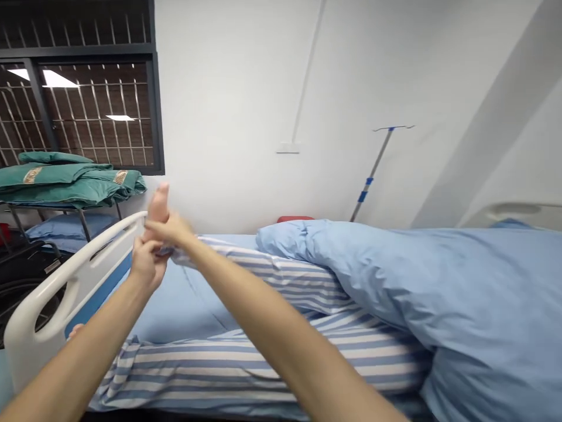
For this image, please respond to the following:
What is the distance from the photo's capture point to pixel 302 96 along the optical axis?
88.8cm

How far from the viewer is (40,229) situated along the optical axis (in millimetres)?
526

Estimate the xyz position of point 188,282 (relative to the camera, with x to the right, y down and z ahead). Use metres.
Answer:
(-0.302, 0.335, 0.569)

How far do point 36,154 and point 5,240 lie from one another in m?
0.61

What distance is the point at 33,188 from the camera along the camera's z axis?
0.40 metres

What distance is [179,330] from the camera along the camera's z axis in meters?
0.42

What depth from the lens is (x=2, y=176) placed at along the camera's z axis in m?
0.32

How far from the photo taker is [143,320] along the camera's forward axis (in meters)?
0.40

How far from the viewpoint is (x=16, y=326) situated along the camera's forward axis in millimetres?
160

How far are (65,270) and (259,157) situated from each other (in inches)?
39.93

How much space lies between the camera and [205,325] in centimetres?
47.7

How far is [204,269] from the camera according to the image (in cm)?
30.6

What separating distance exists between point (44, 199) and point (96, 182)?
0.792 ft

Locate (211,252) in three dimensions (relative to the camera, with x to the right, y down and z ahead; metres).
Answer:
(-0.134, 0.116, 0.357)

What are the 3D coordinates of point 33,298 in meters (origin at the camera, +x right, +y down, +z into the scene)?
(-0.442, 0.227, 0.187)

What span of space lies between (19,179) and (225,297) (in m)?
0.92

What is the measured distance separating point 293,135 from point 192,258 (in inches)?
35.42
